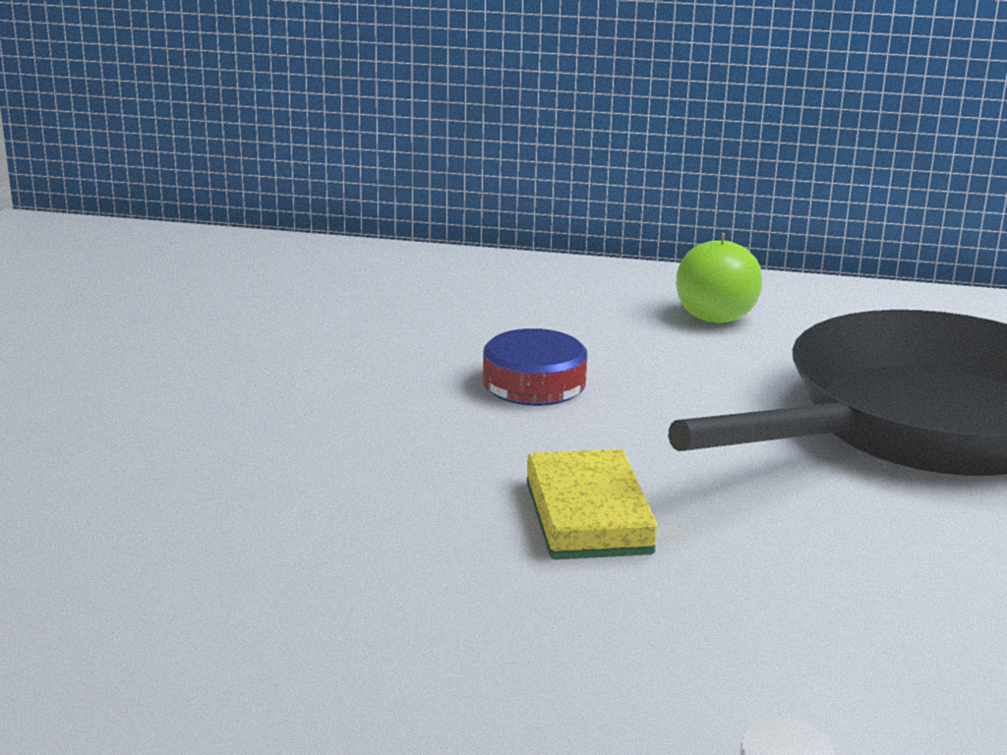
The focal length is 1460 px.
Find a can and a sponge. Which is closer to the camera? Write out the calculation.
Can: at (534, 367), depth ≈ 114.6 cm
Sponge: at (590, 504), depth ≈ 97.0 cm
Compare the depths: 97.0 < 114.6
Closer to the camera: sponge
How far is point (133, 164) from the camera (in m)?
1.573
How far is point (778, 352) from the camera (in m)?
1.270
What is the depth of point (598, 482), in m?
0.999
